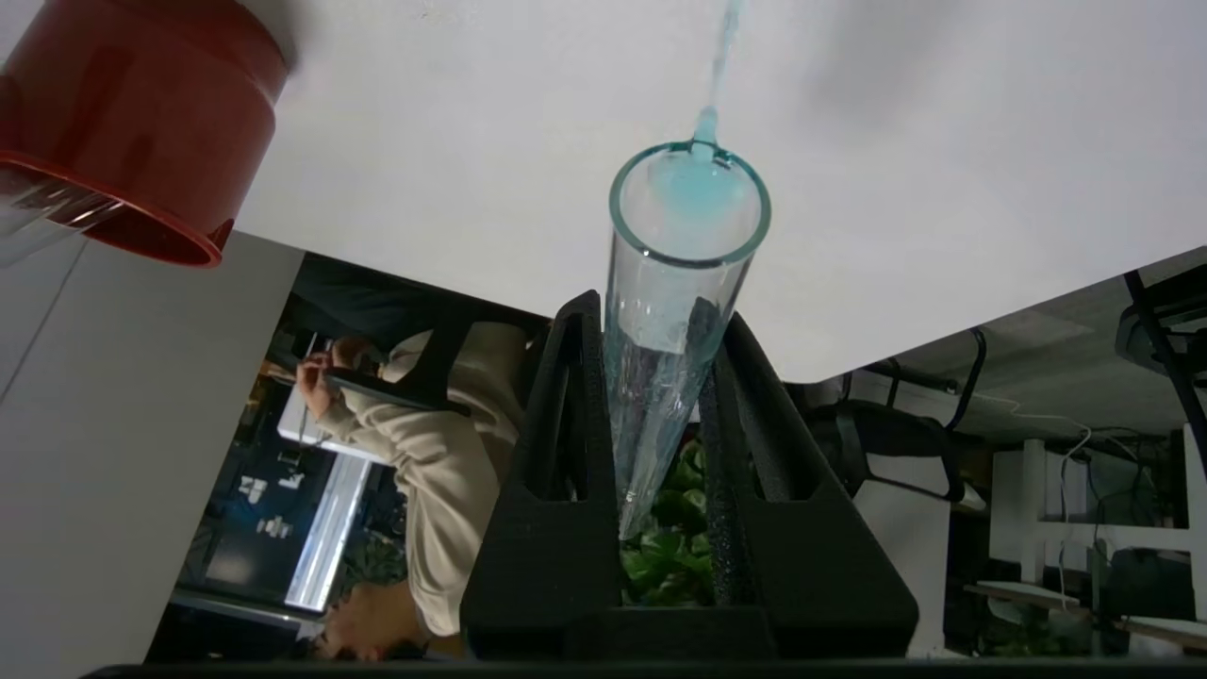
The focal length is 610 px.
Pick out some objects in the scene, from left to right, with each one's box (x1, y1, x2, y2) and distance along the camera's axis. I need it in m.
- red plastic cup: [0, 0, 288, 267], 0.202 m
- black office chair: [804, 328, 986, 504], 1.765 m
- green leafy plant: [978, 606, 1077, 657], 2.676 m
- black office chair: [1116, 265, 1207, 468], 0.304 m

